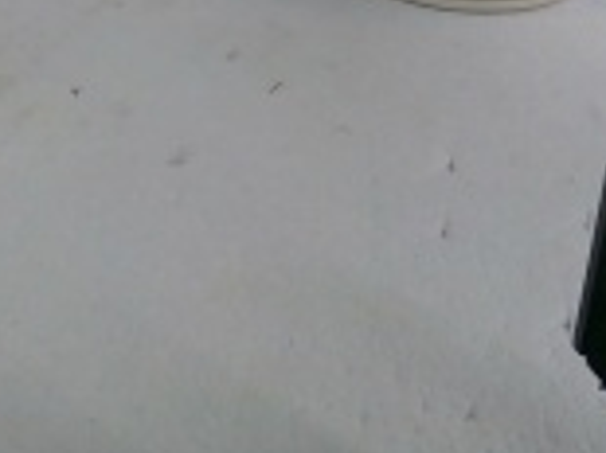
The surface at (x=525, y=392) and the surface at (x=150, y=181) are 80 millimeters apart.
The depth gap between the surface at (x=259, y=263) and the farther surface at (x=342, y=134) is 28 millimeters.
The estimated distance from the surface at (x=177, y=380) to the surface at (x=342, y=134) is 71 millimeters.
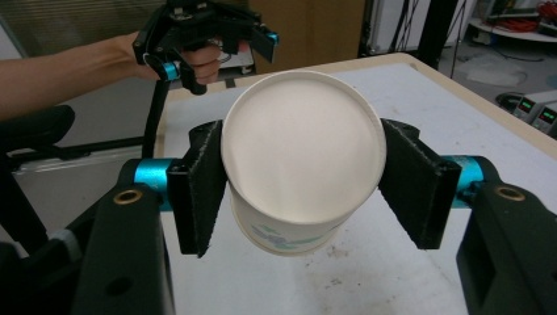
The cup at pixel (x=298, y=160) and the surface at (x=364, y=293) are 211 millimeters apart.
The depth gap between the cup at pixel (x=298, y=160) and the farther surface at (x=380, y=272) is 172 millimeters.
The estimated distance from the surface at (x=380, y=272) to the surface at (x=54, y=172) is 1553 millimeters.
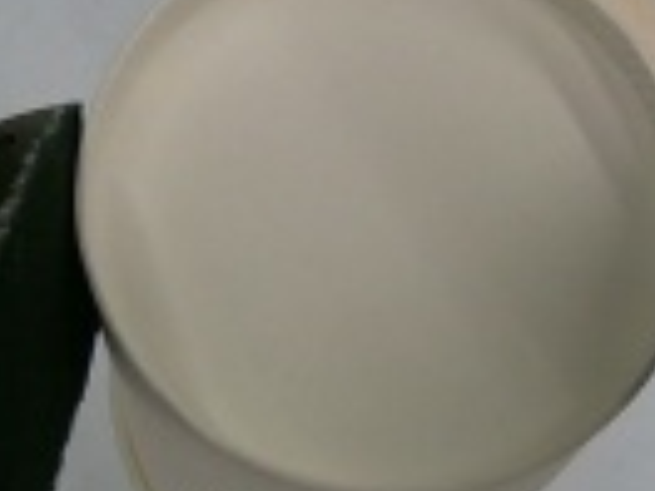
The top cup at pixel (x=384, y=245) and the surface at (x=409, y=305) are 6 millimeters apart.
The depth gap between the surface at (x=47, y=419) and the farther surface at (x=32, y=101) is 316 millimeters.
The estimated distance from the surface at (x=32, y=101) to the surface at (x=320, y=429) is 342 millimeters.
